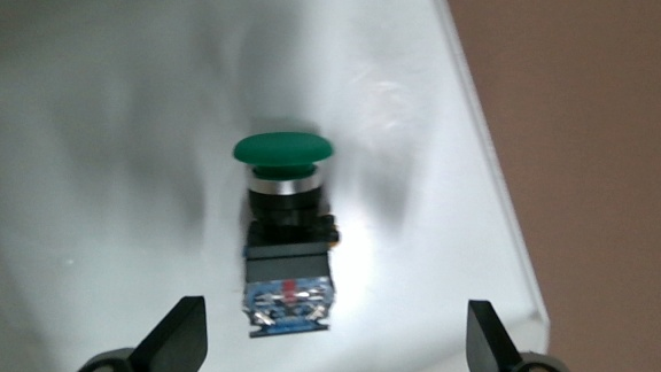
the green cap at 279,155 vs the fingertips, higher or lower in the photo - Higher.
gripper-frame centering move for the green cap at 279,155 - Left 1.1in, up 2.1in.
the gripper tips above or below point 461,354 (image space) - Above.
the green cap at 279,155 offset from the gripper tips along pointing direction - 1.4in.
